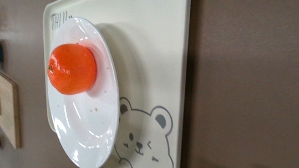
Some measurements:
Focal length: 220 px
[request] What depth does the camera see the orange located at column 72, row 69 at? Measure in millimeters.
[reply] approx. 288 mm
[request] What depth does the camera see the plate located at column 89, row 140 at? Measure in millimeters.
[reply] approx. 363 mm
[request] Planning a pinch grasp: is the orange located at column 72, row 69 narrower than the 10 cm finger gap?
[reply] yes
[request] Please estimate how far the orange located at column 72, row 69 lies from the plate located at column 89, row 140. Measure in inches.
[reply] approx. 5.3 in
